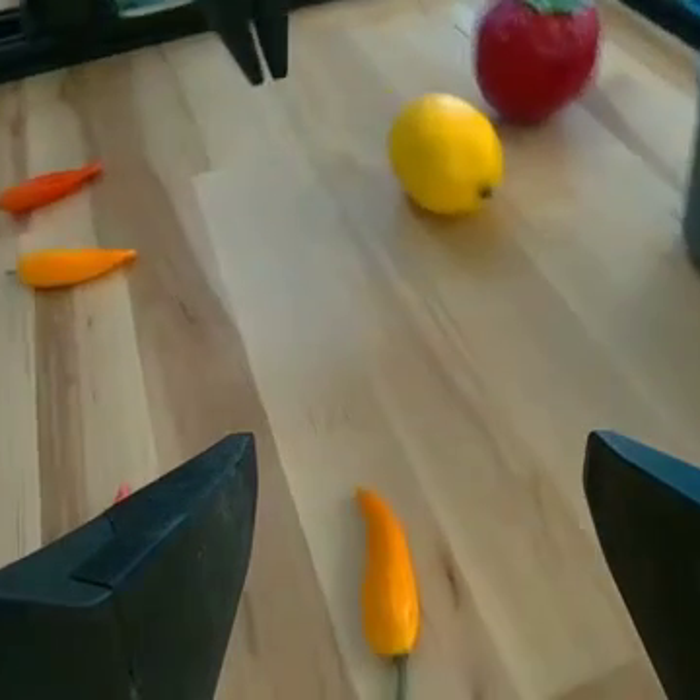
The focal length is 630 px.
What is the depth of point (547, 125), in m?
0.353
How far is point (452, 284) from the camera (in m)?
0.283
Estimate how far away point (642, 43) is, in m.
0.400
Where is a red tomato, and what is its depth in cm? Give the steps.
Pixel: (537, 39)
Edges: (475, 61), (595, 61)
Apparent size = 595 − 475 = 120 px
Actual size ≈ 6.1 cm
Depth = focal length × actual size ÷ apparent size = 630 × 6.1 ÷ 120 = 32.0 cm
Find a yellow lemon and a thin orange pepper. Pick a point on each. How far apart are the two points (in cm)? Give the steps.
Yellow lemon: pixel (446, 154), depth ≈ 28.4 cm
Thin orange pepper: pixel (389, 584), depth ≈ 19.4 cm
Gap across the image ≈ 16.2 cm
Depth gap = 28.4 − 19.4 = 9.0 cm
Total distance = √(gap across the image² + depth gap²) = √(16.2² + 9.0²) = 18.5 cm
